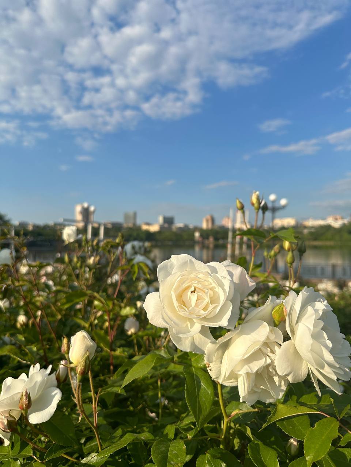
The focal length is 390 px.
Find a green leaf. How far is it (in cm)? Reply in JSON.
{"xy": [198, 393], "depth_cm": 30.8}
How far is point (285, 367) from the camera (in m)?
0.27
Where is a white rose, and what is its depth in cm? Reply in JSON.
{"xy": [196, 299], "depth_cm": 28.7}
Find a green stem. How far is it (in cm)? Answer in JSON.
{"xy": [223, 413], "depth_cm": 32.8}
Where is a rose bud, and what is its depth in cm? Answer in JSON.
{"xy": [81, 347], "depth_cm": 33.6}
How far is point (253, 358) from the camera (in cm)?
28.6
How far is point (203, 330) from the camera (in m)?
0.29
